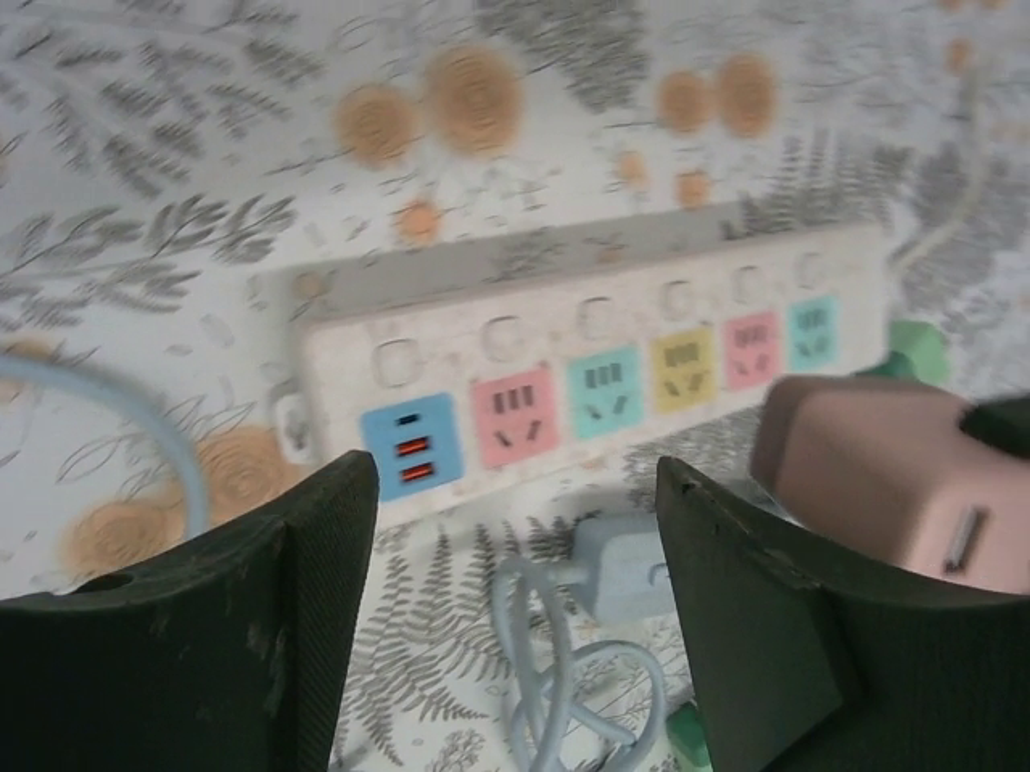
Q1. will need to grip the white power strip at (473,393), how wide is it
A1. 3.0 inches

Q2. Please report the distance between the lens and the white power strip at (473,393).
A2. 9.3 inches

